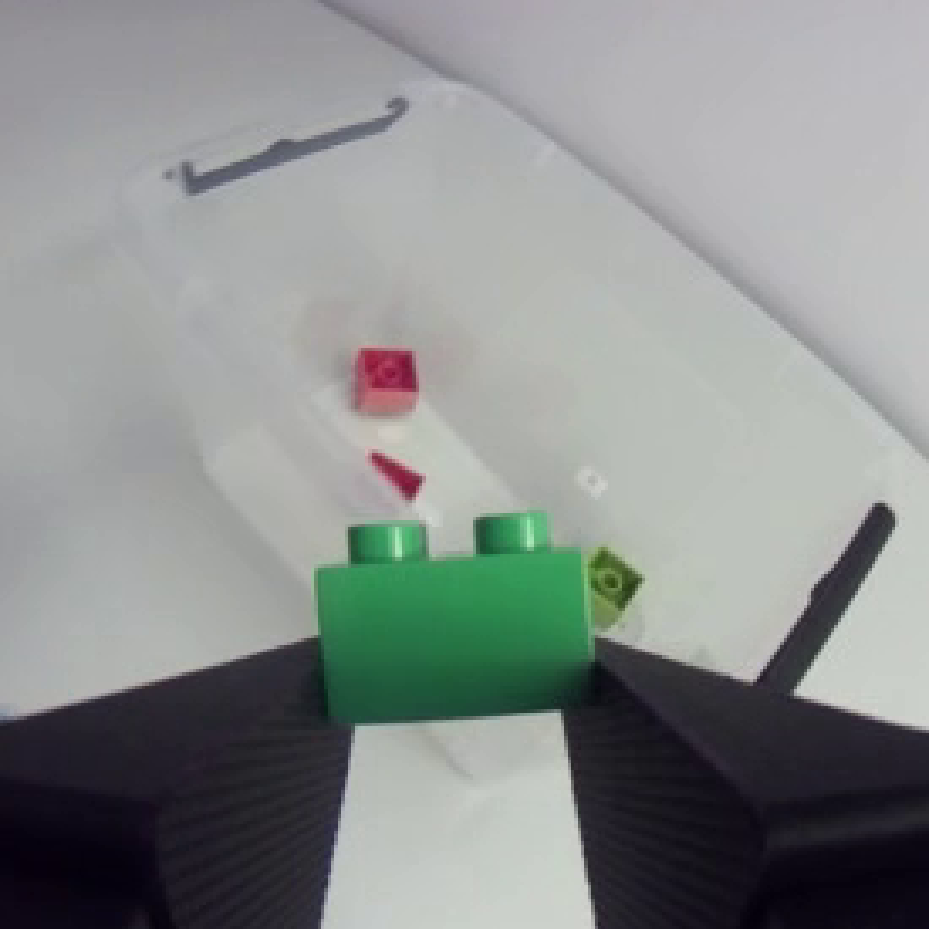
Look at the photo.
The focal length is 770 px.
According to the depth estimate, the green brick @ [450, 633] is 0.09m from the camera.
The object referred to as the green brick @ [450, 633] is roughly 0.03m long.
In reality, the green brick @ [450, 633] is 0.02m wide.
